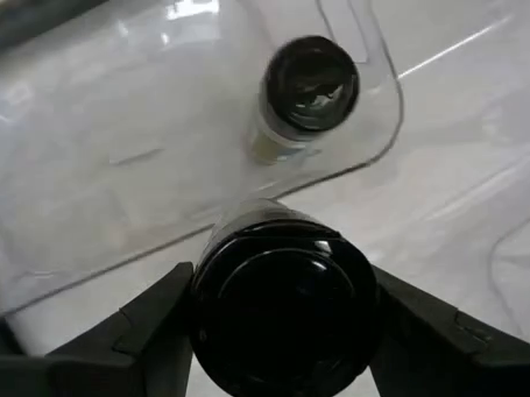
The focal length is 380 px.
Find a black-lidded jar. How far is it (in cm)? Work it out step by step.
Pixel: (284, 297)
Edges: (197, 270), (370, 356)
Apparent span = √((370 − 197)² + (356 − 270)²) = 193 px
True span ≈ 4.4 cm
Distance = focal length × true span ÷ apparent span = 380 × 4.4 ÷ 193 = 8.7 cm
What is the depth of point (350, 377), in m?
0.087
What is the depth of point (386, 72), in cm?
28.8
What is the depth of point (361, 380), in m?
0.284
